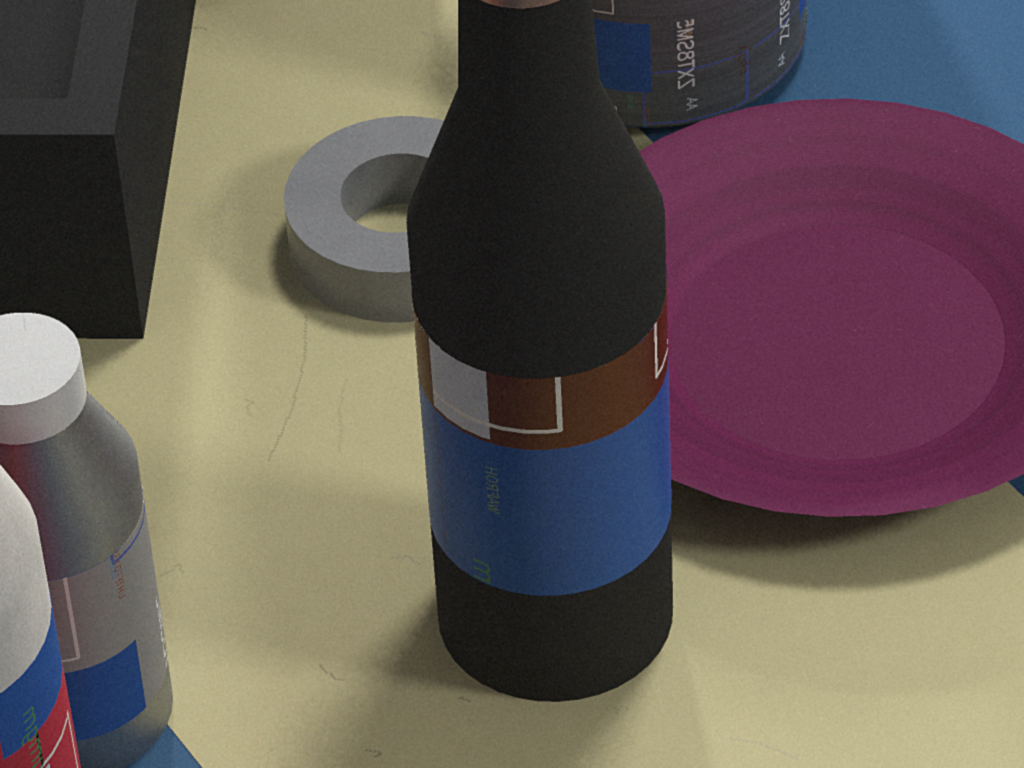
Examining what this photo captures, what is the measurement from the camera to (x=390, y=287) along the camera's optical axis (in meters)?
1.151

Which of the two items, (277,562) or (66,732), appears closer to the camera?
(66,732)

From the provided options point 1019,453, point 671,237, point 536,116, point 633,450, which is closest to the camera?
point 536,116

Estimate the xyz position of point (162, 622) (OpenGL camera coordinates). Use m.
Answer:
(-0.086, -0.059, -1.053)

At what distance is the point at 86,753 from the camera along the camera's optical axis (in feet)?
3.430

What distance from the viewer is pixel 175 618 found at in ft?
3.571

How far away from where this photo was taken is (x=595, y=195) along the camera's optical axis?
0.959 m

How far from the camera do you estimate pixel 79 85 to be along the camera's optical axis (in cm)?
112.1

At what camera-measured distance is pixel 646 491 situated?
1026 mm

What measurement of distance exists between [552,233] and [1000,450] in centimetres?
19.0

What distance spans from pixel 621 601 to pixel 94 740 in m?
0.133

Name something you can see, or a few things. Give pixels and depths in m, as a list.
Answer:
- plate (843, 306): 1.152 m

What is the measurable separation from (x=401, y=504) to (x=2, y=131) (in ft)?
0.467

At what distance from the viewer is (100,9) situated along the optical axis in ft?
3.748

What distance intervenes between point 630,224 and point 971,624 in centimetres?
17.0

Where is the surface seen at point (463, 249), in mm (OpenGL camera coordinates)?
(-11, 30, -965)

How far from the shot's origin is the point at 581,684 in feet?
3.478

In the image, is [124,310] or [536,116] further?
[124,310]
